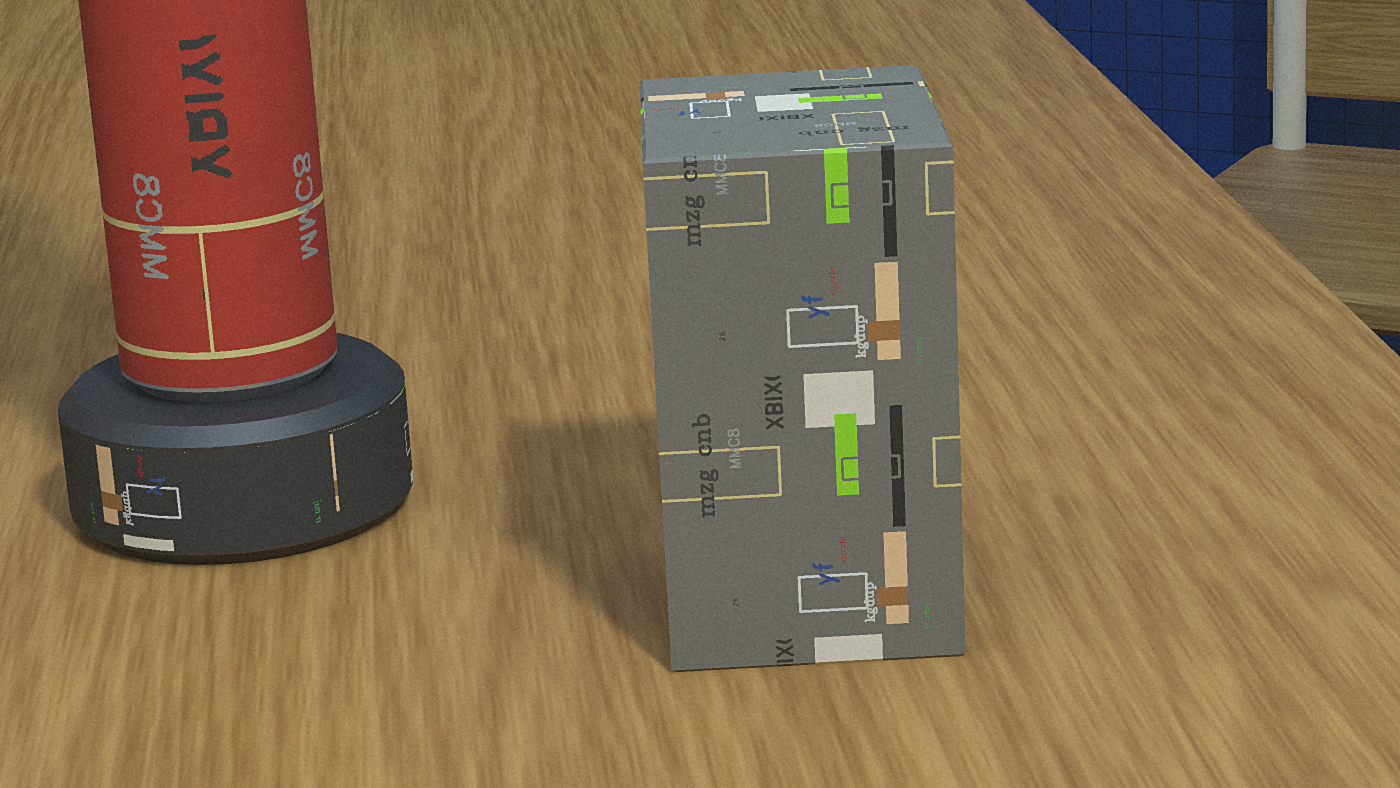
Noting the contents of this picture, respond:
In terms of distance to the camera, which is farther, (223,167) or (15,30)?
(15,30)

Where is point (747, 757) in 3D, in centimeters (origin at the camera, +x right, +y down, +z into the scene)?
(1.0, 7.3, 63.0)

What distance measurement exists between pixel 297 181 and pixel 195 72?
0.038 m

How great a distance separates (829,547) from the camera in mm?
663

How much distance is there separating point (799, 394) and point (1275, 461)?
176 mm

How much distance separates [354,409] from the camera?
29.47 inches

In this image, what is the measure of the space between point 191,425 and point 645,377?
167 mm

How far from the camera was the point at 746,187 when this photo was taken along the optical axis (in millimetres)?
638

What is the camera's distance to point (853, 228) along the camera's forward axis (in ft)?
2.103

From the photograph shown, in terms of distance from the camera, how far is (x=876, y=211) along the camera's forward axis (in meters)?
0.640

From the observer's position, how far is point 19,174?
1.122m

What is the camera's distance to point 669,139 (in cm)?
65.0

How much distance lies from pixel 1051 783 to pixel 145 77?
271 mm

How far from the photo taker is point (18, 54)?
4.334 feet

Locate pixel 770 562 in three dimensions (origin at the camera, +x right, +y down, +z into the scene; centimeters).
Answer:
(1.5, 3.6, 66.4)

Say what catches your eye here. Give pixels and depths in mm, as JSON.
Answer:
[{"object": "can", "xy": [237, 463], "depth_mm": 734}]

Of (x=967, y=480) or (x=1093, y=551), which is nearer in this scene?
(x=1093, y=551)

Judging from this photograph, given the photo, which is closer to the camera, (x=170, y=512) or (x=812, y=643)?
(x=812, y=643)
